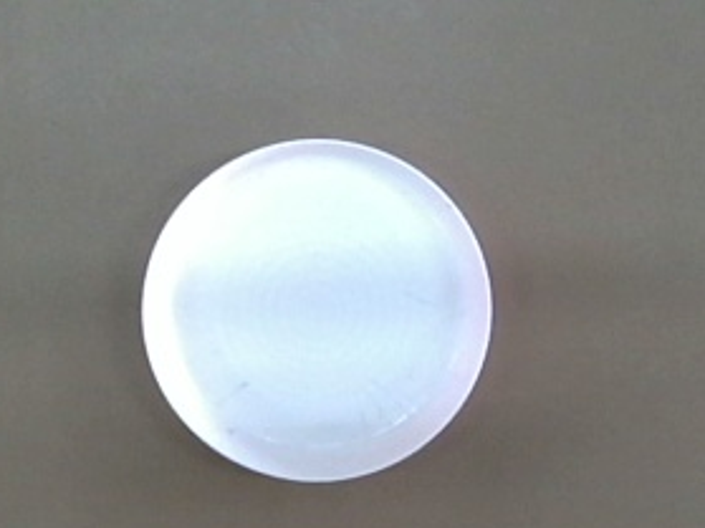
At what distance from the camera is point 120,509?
1.792 feet

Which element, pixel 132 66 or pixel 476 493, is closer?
pixel 132 66

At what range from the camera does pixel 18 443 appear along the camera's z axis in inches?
21.20

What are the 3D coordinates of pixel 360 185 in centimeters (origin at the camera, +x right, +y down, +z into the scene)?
(0.3, -4.0, 52.4)

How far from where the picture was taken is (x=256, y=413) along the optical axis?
1.774 feet

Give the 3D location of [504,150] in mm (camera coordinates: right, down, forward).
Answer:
(79, -59, 529)

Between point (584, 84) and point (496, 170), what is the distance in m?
0.062

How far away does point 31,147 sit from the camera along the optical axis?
0.517 m

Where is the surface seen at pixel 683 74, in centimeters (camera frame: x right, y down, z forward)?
(17.1, -9.7, 52.8)

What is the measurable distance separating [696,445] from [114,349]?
331 millimetres

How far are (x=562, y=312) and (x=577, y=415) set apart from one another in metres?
0.060

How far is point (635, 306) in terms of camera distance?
1.785ft

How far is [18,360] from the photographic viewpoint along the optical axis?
532 millimetres

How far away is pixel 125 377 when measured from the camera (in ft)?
1.760

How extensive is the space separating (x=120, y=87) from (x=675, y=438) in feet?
1.184

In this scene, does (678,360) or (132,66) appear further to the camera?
(678,360)

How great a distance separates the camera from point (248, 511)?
0.550 metres

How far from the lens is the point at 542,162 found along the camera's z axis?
53.1cm

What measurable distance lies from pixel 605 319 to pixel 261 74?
8.95 inches

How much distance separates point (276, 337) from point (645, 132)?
0.223 metres
